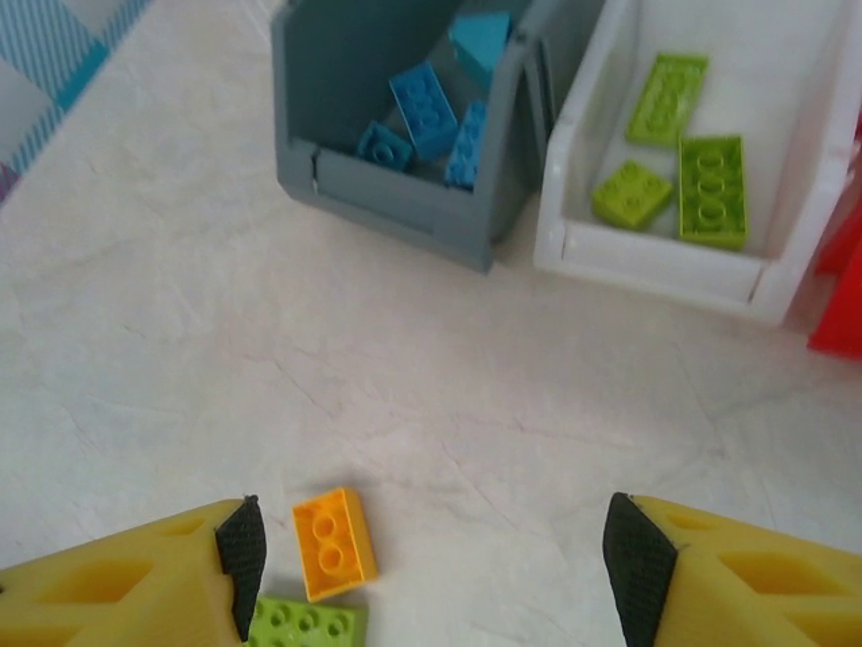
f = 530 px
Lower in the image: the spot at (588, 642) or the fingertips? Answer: The spot at (588, 642) is lower in the image.
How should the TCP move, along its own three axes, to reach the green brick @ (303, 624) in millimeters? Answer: 62 mm to the left, 177 mm down and 101 mm forward in the hand's frame.
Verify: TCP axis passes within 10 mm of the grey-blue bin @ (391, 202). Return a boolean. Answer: false
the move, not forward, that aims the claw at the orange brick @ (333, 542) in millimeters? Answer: Adjust 49 mm to the left and 146 mm down.
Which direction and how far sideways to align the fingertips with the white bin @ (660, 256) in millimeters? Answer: About 111 mm to the right, I think.
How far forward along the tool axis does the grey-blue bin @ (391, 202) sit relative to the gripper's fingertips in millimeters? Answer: 233 mm along the approach axis.
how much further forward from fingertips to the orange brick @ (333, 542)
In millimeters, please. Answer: About 124 mm.
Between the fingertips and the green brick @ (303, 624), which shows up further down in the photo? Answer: In the photo, the green brick @ (303, 624) appears further down.
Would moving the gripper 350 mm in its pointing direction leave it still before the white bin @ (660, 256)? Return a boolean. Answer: false
